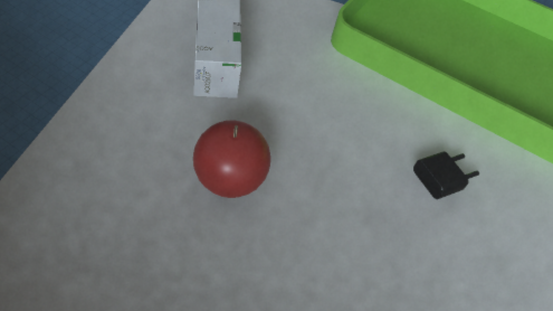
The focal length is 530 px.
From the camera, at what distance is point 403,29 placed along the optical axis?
572 millimetres

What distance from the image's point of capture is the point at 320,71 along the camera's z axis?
520 millimetres

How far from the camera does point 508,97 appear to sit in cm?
53.0

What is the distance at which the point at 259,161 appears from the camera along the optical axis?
384 millimetres

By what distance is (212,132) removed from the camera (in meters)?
0.386

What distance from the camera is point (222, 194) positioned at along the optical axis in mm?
390

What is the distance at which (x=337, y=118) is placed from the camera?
48.5 centimetres

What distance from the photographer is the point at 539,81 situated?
1.807 feet
